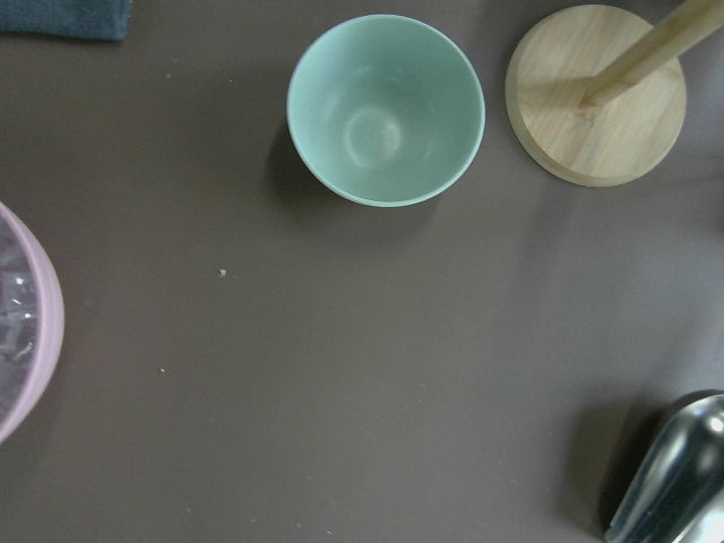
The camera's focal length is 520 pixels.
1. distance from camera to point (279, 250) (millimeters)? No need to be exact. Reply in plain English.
From where the picture was taken, point (279, 250) is about 397 mm away.
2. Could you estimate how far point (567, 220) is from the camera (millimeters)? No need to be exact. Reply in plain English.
The distance from the camera to point (567, 220) comes out to 420 mm.
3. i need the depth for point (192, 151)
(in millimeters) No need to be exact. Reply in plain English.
From where the picture was taken, point (192, 151) is about 396 mm away.
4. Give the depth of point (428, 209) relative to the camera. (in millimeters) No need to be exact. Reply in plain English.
The distance from the camera to point (428, 209) comes out to 410 mm.
